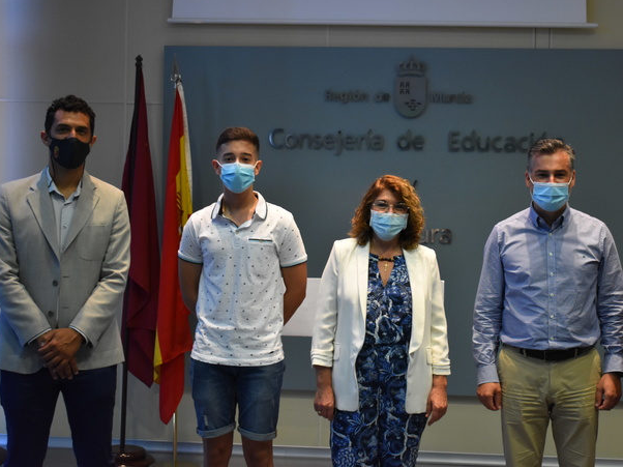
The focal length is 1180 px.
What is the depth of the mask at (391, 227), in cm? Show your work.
Endpoints: (369, 225), (407, 225)
Actual span ≈ 12.7 cm
Apparent span = 407 − 369 = 38 px
Depth = focal length × actual span / apparent span = 1180 × 12.7 / 38 = 394.4 cm
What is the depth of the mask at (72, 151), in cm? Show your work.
Endpoints: (49, 148), (90, 148)
Actual span ≈ 14.1 cm
Apparent span = 90 − 49 = 41 px
Depth = focal length × actual span / apparent span = 1180 × 14.1 / 41 = 405.8 cm
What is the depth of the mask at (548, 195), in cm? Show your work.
Endpoints: (531, 196), (569, 196)
Actual span ≈ 13.2 cm
Apparent span = 569 − 531 = 38 px
Depth = focal length × actual span / apparent span = 1180 × 13.2 / 38 = 409.9 cm
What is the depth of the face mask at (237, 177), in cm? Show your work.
Endpoints: (219, 176), (255, 176)
Actual span ≈ 12.9 cm
Apparent span = 255 − 219 = 36 px
Depth = focal length × actual span / apparent span = 1180 × 12.9 / 36 = 422.8 cm
